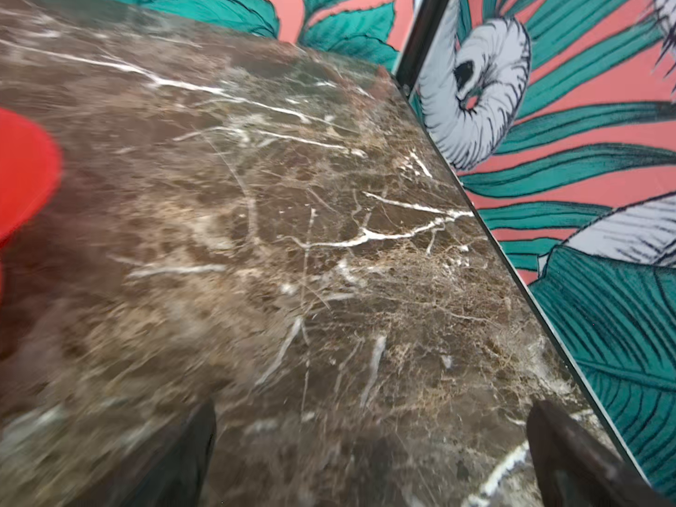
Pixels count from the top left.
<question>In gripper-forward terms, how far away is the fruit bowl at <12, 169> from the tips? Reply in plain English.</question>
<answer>The axial distance from the jaws to the fruit bowl at <12, 169> is 0.081 metres.</answer>
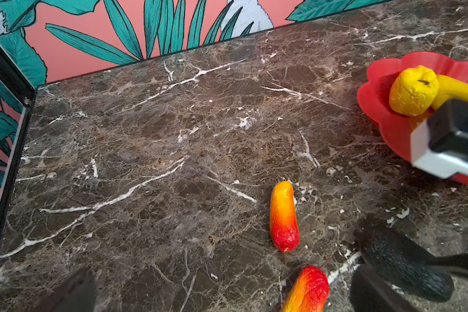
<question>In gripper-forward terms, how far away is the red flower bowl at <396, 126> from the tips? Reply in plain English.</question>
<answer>The axial distance from the jaws to the red flower bowl at <396, 126> is 0.322 metres.</answer>
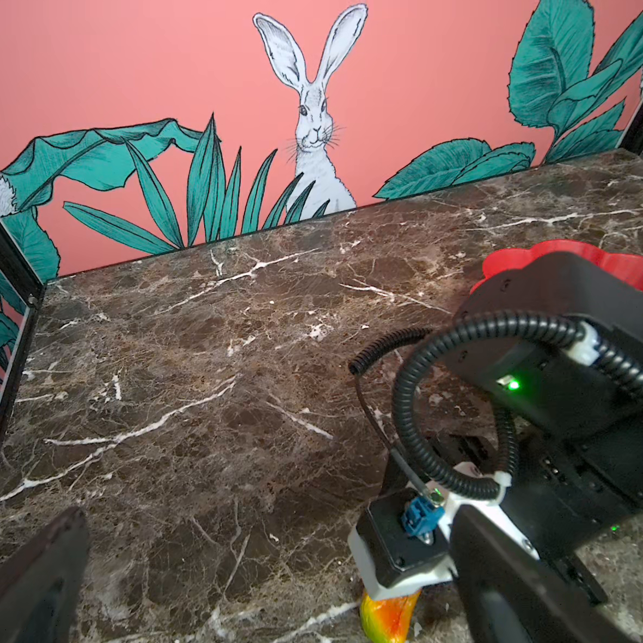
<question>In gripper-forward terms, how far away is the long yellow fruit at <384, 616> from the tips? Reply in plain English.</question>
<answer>The axial distance from the jaws to the long yellow fruit at <384, 616> is 0.083 metres.</answer>
